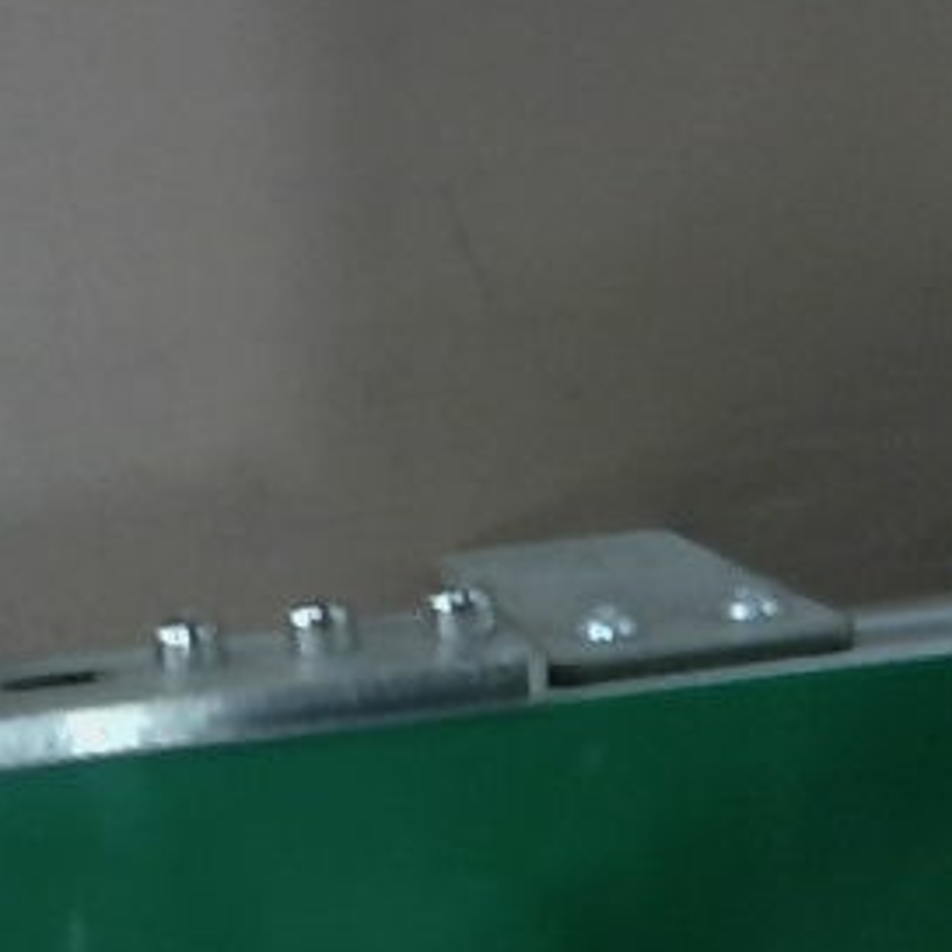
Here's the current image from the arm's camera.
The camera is 22.8 centimetres above the table.
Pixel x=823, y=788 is 6.9 centimetres above the table.
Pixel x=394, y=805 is 7.0 centimetres above the table.
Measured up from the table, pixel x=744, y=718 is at 6.9 centimetres.
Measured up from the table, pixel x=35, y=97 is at 0.0 centimetres.
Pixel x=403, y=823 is 7.0 centimetres above the table.
